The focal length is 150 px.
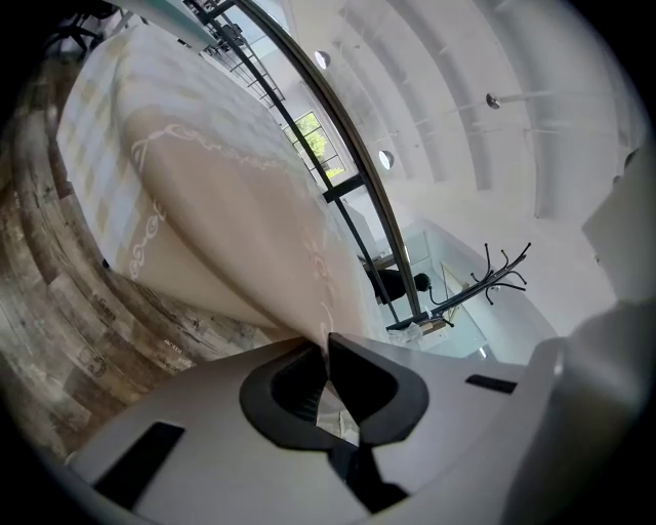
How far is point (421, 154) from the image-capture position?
2582mm

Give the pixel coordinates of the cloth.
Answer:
(226, 227)

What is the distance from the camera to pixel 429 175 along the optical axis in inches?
109.73

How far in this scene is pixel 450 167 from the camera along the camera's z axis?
222.1cm

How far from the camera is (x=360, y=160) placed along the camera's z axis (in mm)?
533

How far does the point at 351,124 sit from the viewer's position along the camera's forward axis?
464 millimetres

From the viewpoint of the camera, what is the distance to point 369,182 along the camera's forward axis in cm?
57.4

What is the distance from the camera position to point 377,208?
0.63 m

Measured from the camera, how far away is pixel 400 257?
2.452 feet
